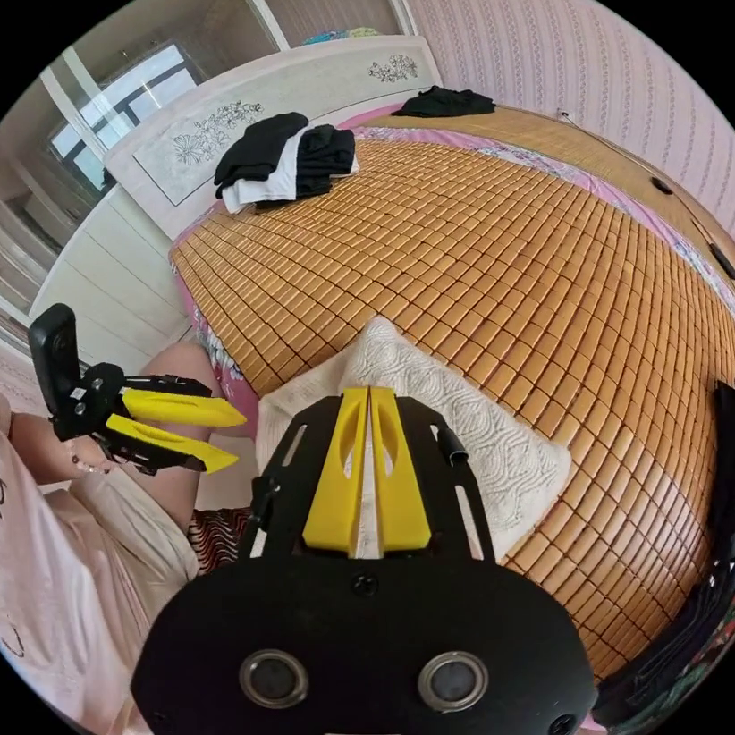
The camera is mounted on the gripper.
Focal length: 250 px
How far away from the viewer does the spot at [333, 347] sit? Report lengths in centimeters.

36.0

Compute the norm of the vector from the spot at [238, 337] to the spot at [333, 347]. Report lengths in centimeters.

19.8

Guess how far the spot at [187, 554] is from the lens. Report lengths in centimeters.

25.2

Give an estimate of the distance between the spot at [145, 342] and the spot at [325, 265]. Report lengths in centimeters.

147.5

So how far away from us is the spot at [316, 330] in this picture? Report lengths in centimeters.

38.1

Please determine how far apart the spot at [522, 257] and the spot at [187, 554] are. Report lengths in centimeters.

71.3

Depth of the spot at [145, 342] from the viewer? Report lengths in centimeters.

118.6

